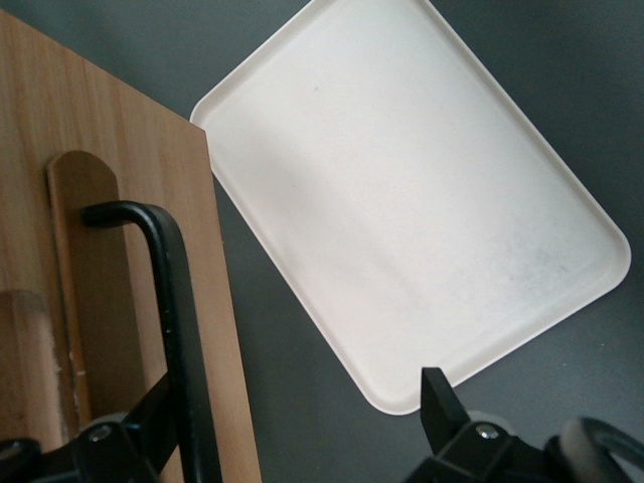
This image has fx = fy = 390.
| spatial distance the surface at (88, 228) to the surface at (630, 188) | 15.7 inches |
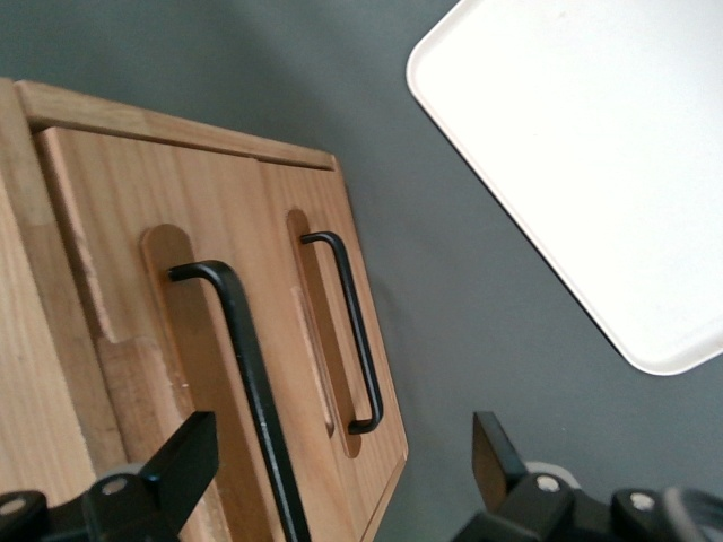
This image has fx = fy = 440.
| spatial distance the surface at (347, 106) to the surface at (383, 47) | 2.6 inches |
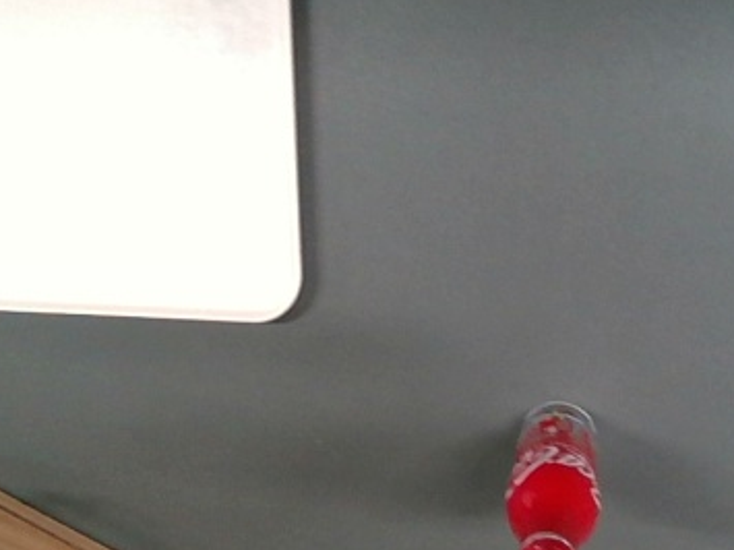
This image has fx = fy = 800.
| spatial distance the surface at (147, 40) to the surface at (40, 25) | 3.0 inches |
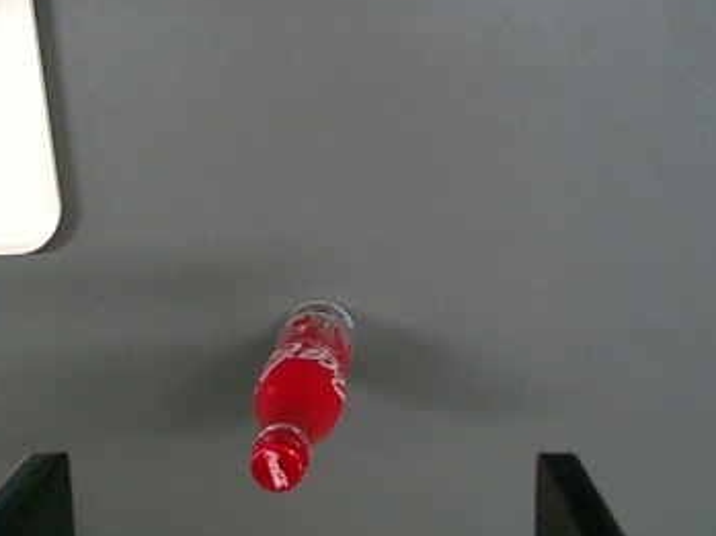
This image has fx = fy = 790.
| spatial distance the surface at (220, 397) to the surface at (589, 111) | 13.2 inches |
